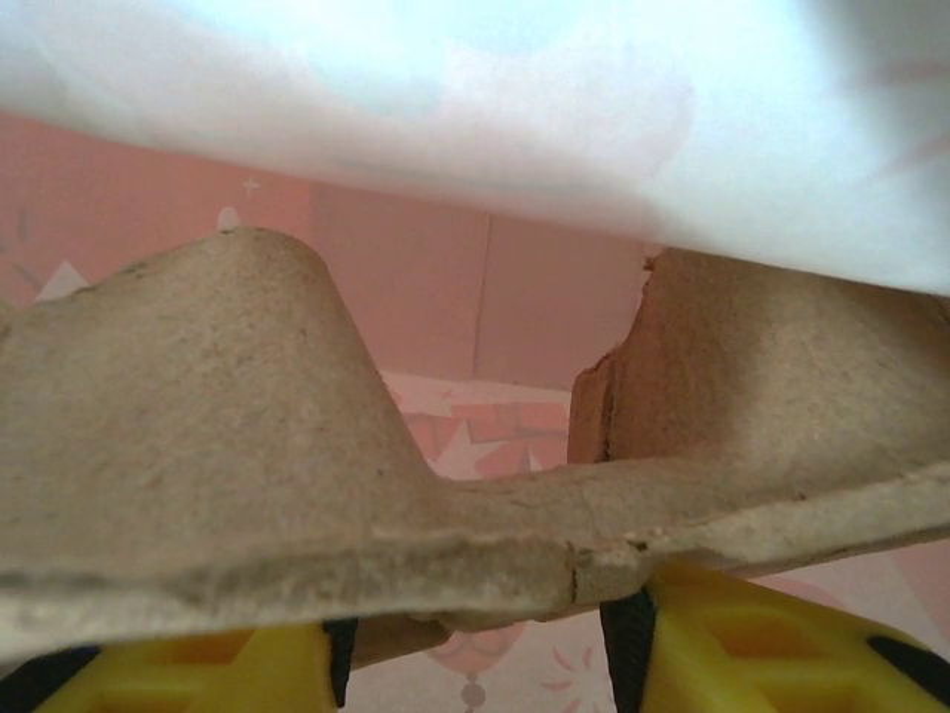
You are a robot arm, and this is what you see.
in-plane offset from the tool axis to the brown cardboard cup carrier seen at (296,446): Left by 0.02 meters; up by 0.03 meters
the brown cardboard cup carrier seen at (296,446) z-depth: 0.07 meters
